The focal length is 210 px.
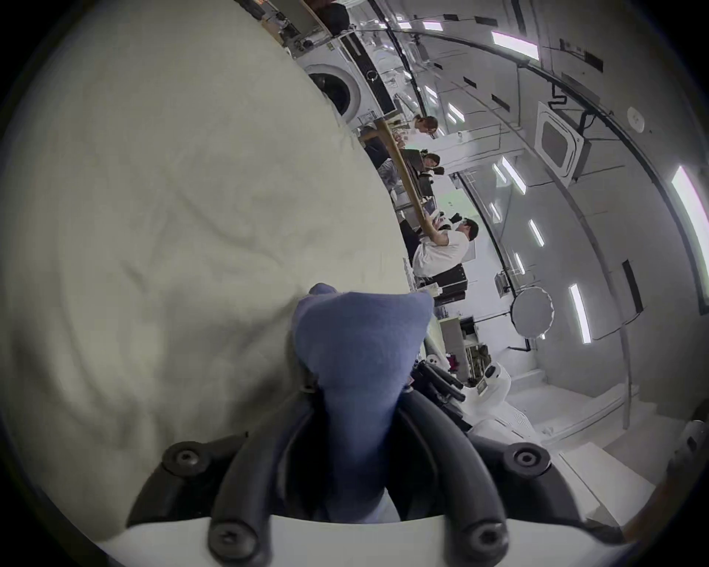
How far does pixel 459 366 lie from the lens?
3088 mm

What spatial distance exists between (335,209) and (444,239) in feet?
5.608

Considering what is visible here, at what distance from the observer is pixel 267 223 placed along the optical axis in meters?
0.180

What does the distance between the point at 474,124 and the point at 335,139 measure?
297.00 inches

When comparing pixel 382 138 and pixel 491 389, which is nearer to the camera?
pixel 491 389

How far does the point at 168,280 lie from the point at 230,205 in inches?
3.21

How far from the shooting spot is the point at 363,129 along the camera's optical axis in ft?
3.746

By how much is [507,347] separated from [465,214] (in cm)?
499.3

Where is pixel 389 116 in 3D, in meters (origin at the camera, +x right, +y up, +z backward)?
(0.218, 1.072, -1.059)

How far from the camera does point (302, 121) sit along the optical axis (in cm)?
31.4

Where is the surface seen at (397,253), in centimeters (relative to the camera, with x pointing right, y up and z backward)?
(16.0, 11.8, -78.0)

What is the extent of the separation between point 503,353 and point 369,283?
8019 millimetres

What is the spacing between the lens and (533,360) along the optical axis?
5.383 meters

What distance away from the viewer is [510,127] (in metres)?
3.653

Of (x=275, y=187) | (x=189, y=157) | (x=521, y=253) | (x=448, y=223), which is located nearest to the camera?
(x=189, y=157)

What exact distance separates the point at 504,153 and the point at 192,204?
8.126m

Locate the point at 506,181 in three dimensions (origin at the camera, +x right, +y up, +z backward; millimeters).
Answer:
(5605, 3795, -5840)

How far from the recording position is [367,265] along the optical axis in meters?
0.408

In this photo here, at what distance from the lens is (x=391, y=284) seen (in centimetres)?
55.5

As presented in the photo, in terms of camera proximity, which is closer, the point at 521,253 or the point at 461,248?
the point at 461,248

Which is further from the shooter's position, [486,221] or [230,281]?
[486,221]

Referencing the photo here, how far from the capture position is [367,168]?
77.9cm

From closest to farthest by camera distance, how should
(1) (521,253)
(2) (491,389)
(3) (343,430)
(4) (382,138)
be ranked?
(3) (343,430), (2) (491,389), (4) (382,138), (1) (521,253)
